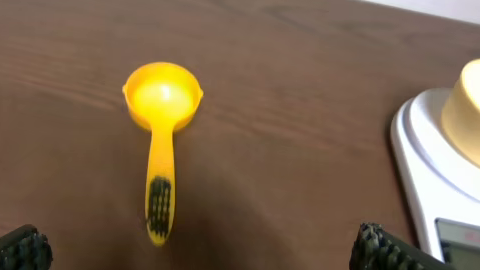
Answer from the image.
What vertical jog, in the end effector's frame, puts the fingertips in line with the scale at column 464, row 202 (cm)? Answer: down: 9.0 centimeters
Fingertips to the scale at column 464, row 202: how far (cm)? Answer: around 26.4 centimeters
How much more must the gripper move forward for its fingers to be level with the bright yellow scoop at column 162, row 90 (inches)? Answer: around 8.4 inches
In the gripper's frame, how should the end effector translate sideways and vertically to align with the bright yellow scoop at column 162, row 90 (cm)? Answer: left: 3.8 centimeters / down: 2.4 centimeters
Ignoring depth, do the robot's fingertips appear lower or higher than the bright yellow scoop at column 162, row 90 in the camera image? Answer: lower
